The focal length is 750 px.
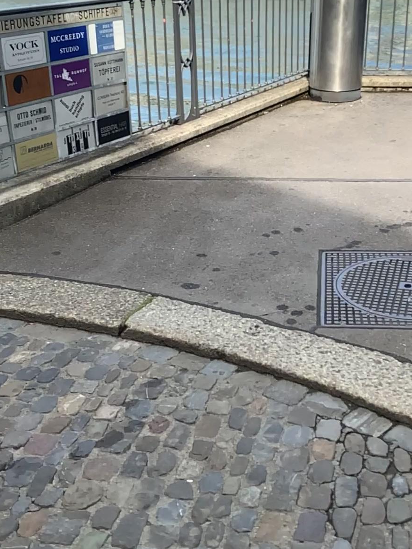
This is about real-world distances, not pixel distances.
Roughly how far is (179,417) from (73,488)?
0.47m

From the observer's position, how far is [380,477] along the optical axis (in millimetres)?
2327

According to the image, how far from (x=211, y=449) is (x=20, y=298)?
1466 mm

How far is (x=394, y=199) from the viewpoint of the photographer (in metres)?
4.34

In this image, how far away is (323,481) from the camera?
7.64ft

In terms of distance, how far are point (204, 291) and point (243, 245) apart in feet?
1.70

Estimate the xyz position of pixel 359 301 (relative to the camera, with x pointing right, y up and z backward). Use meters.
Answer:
(0.68, -0.12, -3.33)

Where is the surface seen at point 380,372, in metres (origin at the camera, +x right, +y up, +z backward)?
(0.65, -0.36, -2.82)

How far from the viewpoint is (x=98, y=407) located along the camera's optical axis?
276cm

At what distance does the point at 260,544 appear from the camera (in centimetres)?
210

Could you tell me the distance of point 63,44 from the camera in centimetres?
465

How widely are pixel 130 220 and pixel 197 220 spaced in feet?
1.27

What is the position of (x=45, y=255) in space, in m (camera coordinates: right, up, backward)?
(-0.83, 0.10, -3.94)

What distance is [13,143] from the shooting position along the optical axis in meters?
4.53

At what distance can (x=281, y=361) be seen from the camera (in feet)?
9.70

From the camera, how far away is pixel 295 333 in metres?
3.12
